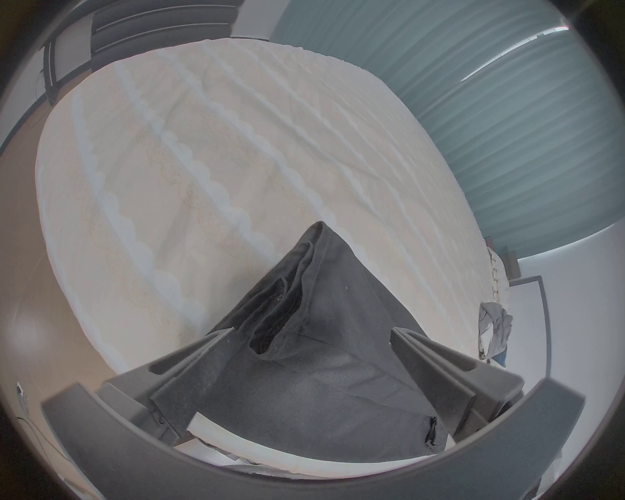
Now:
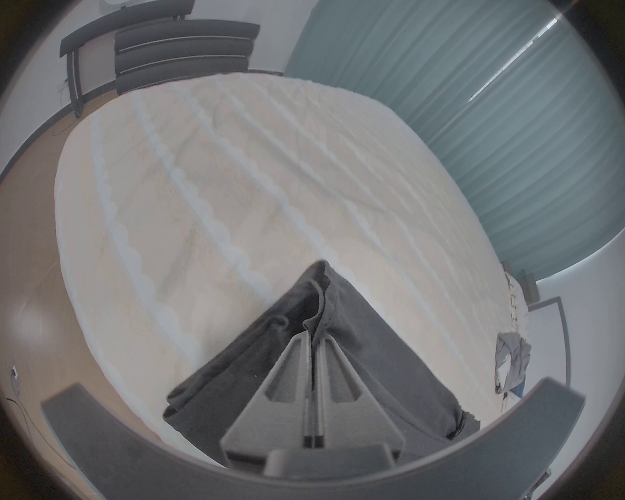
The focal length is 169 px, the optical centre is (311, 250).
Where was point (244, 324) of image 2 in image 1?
[250, 285]
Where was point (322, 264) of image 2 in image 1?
[321, 225]
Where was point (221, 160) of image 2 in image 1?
[215, 122]
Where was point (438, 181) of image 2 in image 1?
[427, 154]
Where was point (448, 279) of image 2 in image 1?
[435, 246]
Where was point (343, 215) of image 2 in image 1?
[339, 179]
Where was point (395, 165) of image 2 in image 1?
[387, 135]
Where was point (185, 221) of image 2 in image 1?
[181, 183]
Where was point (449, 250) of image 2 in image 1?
[436, 220]
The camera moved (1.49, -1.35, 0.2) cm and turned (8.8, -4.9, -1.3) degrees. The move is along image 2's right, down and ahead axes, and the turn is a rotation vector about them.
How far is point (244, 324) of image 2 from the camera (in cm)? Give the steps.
Match in image 1: (250, 285)
Lens distortion: too large to triangulate
Depth by eye ≈ 12.4 cm
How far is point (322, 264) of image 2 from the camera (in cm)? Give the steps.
Match in image 1: (321, 225)
Lens distortion: small
Without the rotation = (321, 225) rotated by (-8.8, 4.9, 1.3) degrees = (336, 251)
Shift in x = 336 - 322 = 14 px
Pixels from centre = 336 - 311 = 25 px
Depth = (focal length * move right - pixels from centre * move ahead) / shift = (169 * 1.49 - 25 * 0.2) / 14 = (251.81 - 5) / 14 = 246.81 / 14 = 17.6 cm
